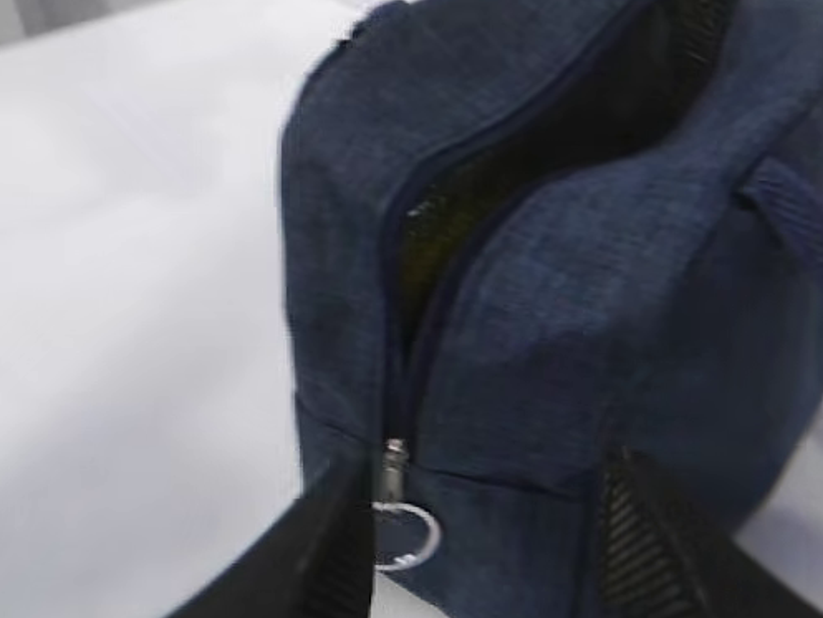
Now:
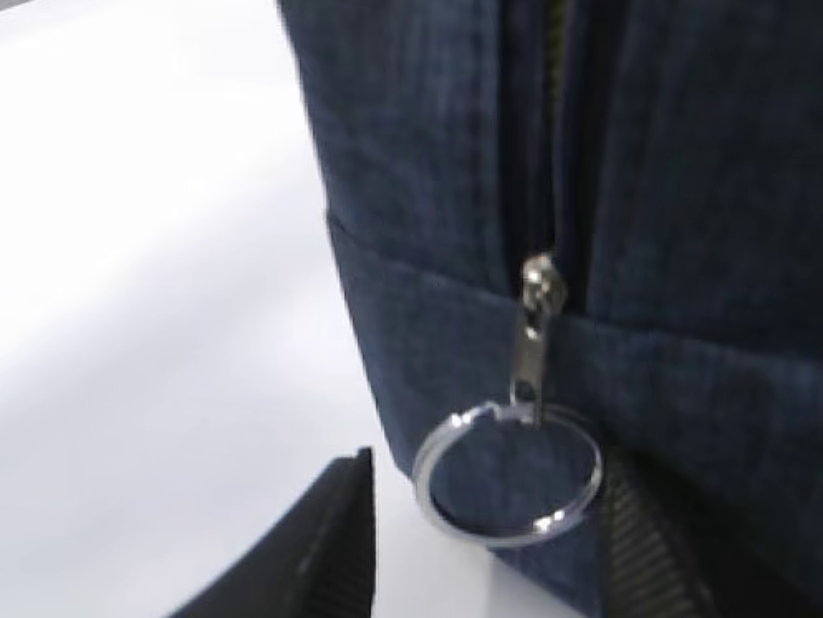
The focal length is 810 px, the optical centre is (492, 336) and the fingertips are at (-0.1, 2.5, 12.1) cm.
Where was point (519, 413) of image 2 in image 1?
[389, 506]
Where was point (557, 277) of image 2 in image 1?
[404, 448]
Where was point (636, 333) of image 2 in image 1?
[438, 474]
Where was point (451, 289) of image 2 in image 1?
[355, 444]
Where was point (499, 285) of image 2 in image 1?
[377, 446]
